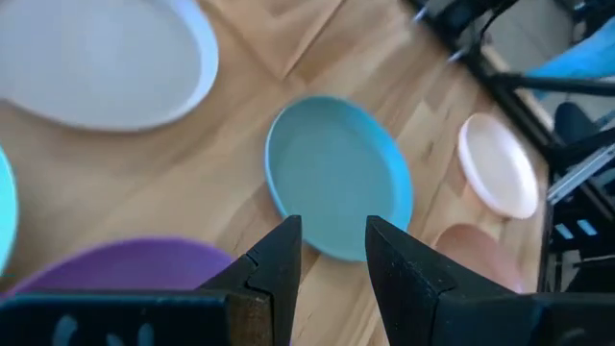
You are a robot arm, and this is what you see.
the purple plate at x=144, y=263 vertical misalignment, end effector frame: Down 7.4 cm.
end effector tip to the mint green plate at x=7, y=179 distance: 20.6 cm.
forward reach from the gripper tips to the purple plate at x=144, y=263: 8.2 cm.
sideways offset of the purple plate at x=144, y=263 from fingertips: Left 12.4 cm.
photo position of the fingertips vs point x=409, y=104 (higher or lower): Lower.
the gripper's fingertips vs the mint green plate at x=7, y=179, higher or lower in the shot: Lower.
